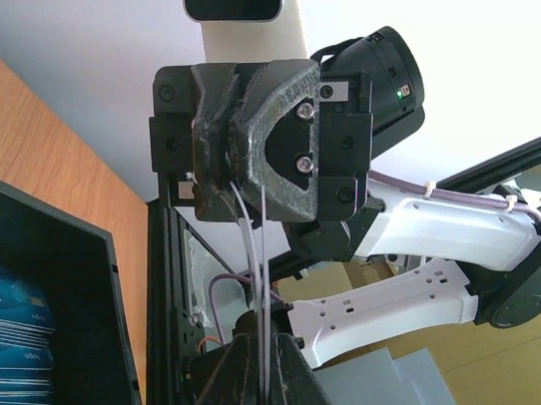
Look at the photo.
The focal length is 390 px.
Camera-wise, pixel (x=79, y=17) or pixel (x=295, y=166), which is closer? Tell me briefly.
Pixel (x=295, y=166) sits closer.
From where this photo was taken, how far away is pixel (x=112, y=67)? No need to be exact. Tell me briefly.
Roughly 50 cm from the viewpoint.
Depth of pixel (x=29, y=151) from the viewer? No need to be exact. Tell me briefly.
I'd say 39 cm.
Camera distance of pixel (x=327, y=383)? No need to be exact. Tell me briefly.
It's 322 cm away.
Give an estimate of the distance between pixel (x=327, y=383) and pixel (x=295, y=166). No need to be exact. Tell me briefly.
My estimate is 346 cm.
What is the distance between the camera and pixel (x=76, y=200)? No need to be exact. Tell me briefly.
Somewhere near 43 cm.
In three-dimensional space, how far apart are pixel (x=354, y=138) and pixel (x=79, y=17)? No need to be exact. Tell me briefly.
42 cm
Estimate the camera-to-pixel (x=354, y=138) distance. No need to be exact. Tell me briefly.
18 cm or so.
